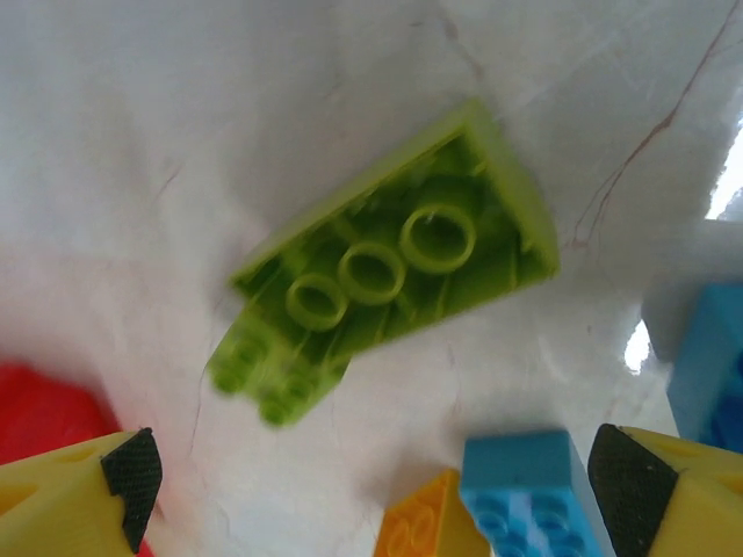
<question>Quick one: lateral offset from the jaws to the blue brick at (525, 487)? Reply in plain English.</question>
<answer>Close to 4.1 centimeters to the right.</answer>
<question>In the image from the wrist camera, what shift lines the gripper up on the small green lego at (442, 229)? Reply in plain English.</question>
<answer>Shift it 1.3 centimeters to the right and 4.3 centimeters up.</answer>
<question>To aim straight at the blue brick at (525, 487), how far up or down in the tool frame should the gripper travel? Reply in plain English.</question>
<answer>Approximately 3.1 centimeters down.</answer>
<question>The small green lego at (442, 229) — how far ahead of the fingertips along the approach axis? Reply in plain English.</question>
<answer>About 1.4 centimeters.</answer>
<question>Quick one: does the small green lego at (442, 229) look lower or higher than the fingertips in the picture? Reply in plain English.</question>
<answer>The small green lego at (442, 229) is higher in the picture.</answer>
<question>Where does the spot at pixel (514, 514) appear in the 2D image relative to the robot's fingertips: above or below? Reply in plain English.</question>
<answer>The spot at pixel (514, 514) appears below the robot's fingertips in the 2D image.</answer>
